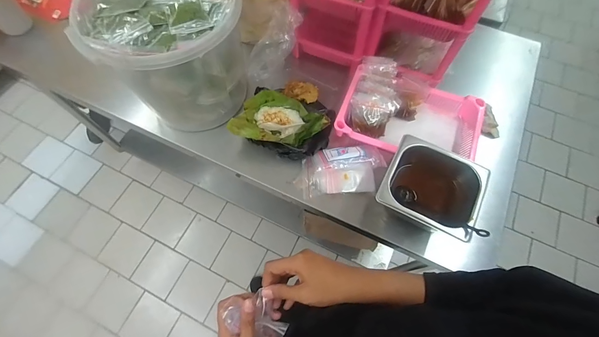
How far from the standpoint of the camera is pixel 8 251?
134.8 cm

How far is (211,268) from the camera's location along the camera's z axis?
4.339 ft

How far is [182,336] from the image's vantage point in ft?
4.041

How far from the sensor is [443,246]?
0.862m

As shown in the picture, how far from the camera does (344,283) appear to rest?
386 mm

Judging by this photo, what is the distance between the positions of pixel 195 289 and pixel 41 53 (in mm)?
1011

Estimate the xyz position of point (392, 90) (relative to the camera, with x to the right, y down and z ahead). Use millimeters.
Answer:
(210, -177, 673)

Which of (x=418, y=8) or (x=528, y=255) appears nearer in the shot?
(x=418, y=8)

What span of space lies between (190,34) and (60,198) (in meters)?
1.313

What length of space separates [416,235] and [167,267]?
1.125m

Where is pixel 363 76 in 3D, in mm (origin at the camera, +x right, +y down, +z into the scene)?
(149, -211, 682)

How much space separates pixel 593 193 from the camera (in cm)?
141.7

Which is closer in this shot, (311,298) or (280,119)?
(311,298)

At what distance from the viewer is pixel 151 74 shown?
20.72 inches

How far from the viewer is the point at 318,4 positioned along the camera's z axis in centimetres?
62.3

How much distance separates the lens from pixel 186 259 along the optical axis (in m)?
1.330

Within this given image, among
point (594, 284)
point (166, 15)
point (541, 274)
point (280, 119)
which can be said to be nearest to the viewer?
point (541, 274)

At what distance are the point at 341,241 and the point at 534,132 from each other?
3.906 feet

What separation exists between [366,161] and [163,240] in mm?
1105

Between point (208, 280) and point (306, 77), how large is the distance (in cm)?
99.4

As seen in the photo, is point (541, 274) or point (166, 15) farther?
point (166, 15)

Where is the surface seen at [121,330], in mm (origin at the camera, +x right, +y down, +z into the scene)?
(-722, 657, 1203)

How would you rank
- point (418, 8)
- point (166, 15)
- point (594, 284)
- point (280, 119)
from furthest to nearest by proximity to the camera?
point (594, 284), point (280, 119), point (418, 8), point (166, 15)
